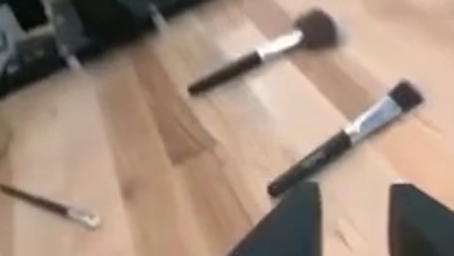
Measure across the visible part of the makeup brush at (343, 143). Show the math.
Physical size ≈ 12.9 cm
Endpoints: (275, 196), (415, 88)
Size in pixels = √((415 - 275)² + (196 - 88)²) = 177 px
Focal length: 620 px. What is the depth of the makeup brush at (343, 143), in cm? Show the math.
Depth = focal length × physical size / size in pixels = 620 × 12.9 / 177 = 45.2 cm
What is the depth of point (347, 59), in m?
0.531
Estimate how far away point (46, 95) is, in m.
0.661
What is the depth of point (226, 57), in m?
0.605
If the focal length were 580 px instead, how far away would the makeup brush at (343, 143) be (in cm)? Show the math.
Depth = focal length × physical size / size in pixels = 580 × 12.9 / 177 = 42.3 cm
